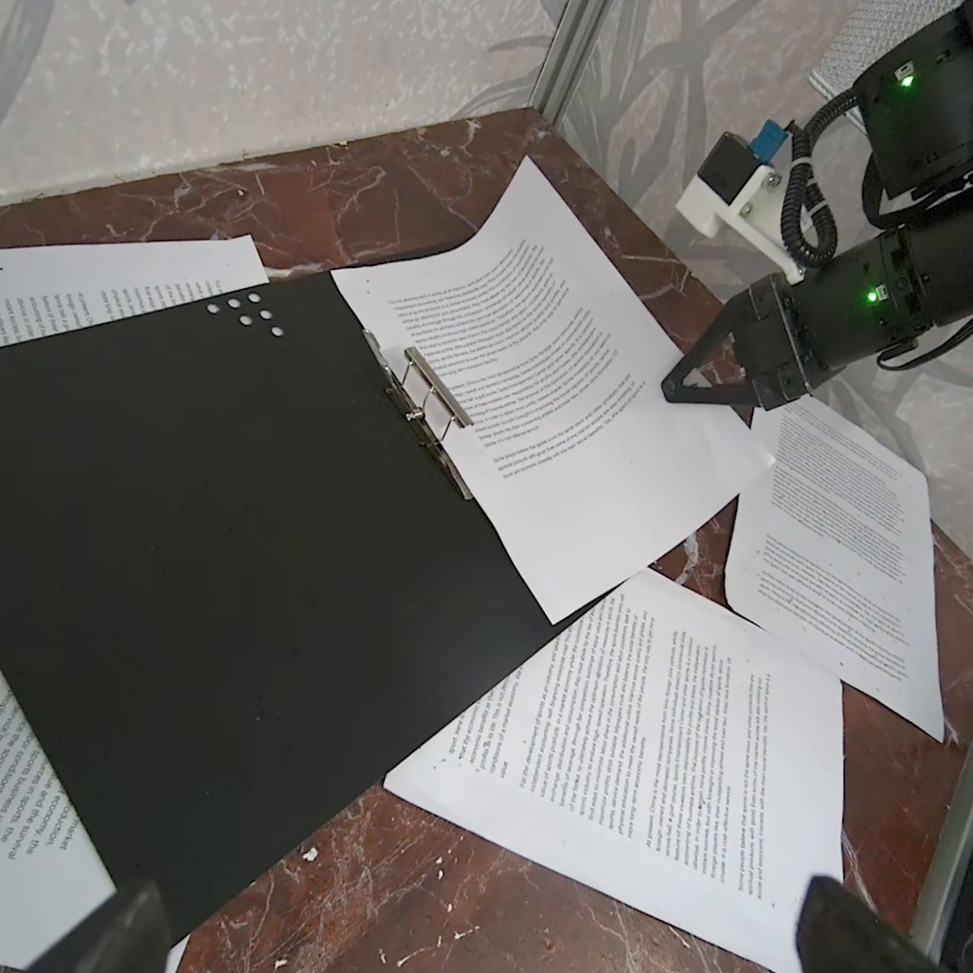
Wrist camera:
With 70 centimeters more along my pointing direction, would I still be short of the metal clip at column 426, row 397?
no
How far laterally do the gripper fingers have to travel to be aligned with the metal clip at column 426, row 397? (in centimetres) Round it.
left 3 centimeters
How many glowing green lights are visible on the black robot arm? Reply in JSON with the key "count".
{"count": 2}
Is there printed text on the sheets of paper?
Yes, the sheets of paper have lines of printed text on them.
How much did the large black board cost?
I can't tell what the black board cost from the photo.
